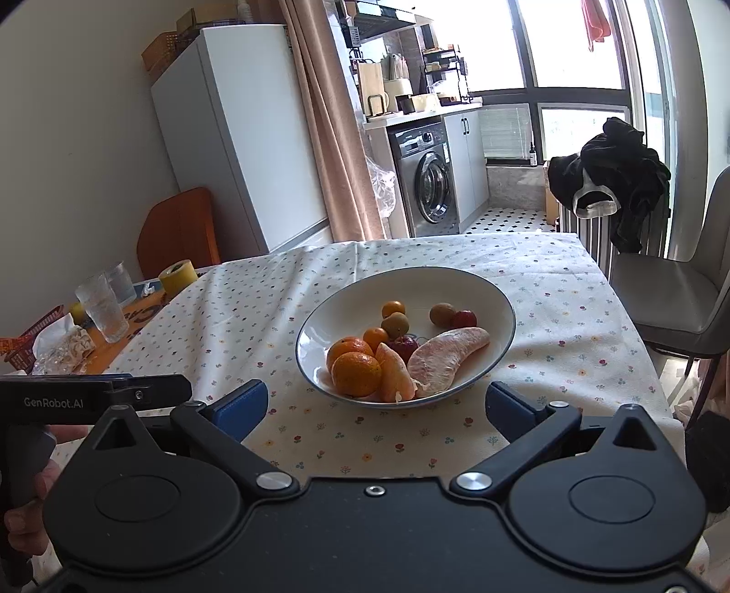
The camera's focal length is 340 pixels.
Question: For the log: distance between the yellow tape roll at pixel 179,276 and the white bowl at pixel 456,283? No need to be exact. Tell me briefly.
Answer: Approximately 54 centimetres.

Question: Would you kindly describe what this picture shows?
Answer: A black gripper with two jaws is held in front of a table with a floral-patterned cloth and a wide bowl of fruit, in a home with a kitchen area and large windows behind.

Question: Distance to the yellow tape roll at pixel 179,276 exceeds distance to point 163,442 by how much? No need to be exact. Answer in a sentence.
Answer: The yellow tape roll at pixel 179,276 is farther by 54 centimetres.

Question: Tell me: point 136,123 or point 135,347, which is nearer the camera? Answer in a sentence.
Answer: It's point 135,347.

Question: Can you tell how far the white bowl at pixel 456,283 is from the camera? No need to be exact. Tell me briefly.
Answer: About 37 centimetres.

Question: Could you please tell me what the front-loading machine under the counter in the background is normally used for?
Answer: It is normally used for washing clothes.

